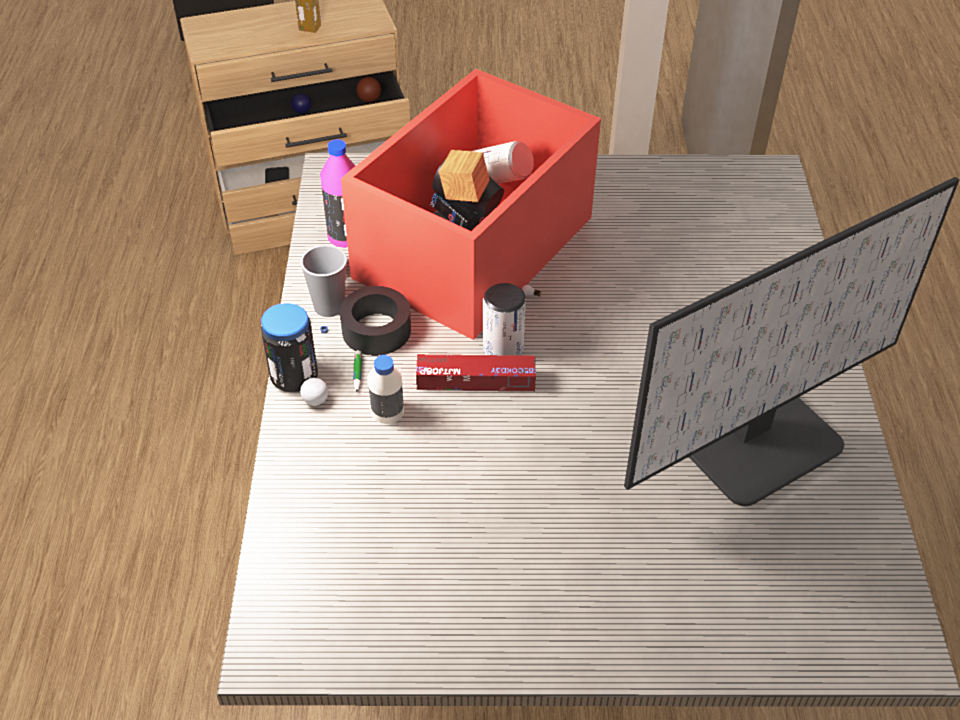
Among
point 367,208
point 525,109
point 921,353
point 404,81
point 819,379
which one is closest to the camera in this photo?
point 819,379

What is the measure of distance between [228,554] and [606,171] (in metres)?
1.177

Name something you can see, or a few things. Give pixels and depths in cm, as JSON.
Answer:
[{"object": "bottle", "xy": [385, 391], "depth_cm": 176.3}]

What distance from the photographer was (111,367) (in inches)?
116.91

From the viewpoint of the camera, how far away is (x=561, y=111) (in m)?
2.017

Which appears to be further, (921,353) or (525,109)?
(921,353)

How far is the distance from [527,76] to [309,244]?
1956mm

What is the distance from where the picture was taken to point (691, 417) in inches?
63.30

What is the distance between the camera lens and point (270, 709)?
7.691ft

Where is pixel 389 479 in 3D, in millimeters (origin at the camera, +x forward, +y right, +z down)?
(1746, -135, 178)

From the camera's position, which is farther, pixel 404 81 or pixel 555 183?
pixel 404 81

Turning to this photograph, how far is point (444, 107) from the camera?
6.665ft

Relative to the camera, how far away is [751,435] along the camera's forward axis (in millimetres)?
1780

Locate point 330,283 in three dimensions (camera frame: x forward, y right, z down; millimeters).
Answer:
(1909, -244, -125)

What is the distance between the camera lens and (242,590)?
1616 millimetres

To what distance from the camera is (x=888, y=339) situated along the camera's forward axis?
180.8 cm

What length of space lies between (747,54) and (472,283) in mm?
1297

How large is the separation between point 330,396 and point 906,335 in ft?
5.950
